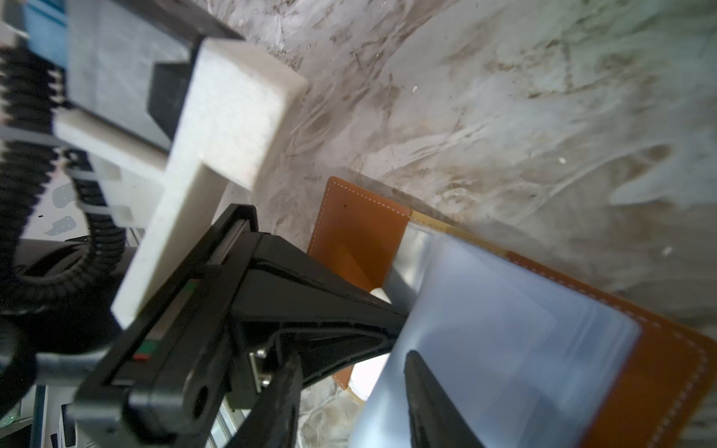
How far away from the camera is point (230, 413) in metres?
0.229

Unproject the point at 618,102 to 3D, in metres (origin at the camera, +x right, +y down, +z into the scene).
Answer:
(0.094, -0.040, 0.089)

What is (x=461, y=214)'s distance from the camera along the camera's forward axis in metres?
0.118

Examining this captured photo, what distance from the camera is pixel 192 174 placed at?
6.6 centimetres

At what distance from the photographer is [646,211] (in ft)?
0.273

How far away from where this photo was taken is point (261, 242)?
0.378ft

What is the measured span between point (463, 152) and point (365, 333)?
9.1cm

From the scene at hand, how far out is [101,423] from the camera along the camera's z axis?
6.2 cm

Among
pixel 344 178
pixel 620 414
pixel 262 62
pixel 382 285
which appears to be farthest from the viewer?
pixel 344 178

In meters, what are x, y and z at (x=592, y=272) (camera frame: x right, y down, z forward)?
(0.086, 0.017, 0.090)

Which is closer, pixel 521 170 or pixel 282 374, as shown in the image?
pixel 282 374

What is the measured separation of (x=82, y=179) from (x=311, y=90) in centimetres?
14.4

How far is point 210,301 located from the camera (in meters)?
0.086

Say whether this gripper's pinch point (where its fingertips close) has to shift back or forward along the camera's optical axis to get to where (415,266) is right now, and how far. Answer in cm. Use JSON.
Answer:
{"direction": "forward", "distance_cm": 3.2}

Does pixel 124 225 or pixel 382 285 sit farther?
pixel 382 285

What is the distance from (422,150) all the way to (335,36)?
107 millimetres

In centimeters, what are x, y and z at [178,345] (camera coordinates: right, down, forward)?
(-5.1, 3.3, 7.3)

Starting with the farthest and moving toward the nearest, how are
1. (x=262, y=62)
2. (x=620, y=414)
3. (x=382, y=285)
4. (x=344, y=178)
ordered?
(x=344, y=178) > (x=382, y=285) > (x=620, y=414) > (x=262, y=62)

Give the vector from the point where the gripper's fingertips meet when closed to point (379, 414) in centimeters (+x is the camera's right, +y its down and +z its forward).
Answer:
(1.0, 2.4, 1.0)

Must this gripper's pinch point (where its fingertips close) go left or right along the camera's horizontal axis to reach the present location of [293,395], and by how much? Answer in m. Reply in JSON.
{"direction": "left", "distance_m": 0.020}

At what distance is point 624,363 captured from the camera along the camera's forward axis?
82mm

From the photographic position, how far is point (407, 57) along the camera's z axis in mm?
140

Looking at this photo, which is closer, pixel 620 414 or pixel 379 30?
pixel 620 414

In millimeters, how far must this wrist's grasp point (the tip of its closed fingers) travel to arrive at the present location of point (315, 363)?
35

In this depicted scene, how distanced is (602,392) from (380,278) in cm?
9.0

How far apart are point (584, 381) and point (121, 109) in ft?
0.512
